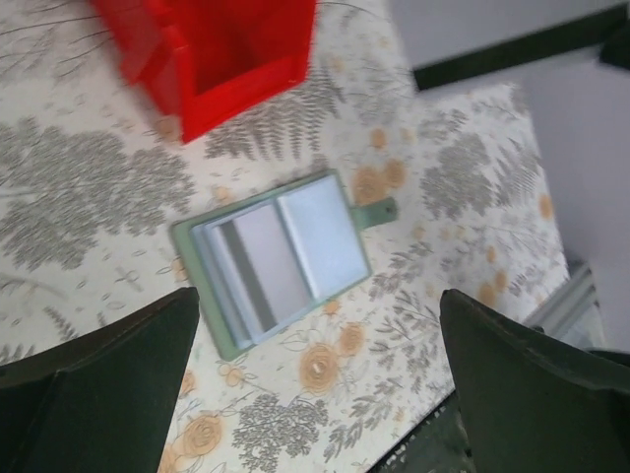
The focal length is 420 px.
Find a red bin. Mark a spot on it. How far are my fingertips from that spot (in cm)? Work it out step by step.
Where the fingertips would meet: pixel (319, 294), depth ~ 14.9 cm
Red bin: pixel (215, 53), depth ~ 32.1 cm
Forward = object depth - fingertip depth = 32.1 - 14.9 = 17.2 cm
Right of the fingertips ~ -8.3 cm
Down from the fingertips ~ -16.2 cm
Straight-line distance = sqrt(forward**2 + right**2 + down**2) = sqrt(17.2**2 + (-8.3)**2 + (-16.2)**2) = 25.0 cm
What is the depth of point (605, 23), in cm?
15.7
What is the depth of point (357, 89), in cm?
41.3
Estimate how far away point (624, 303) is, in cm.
68.0
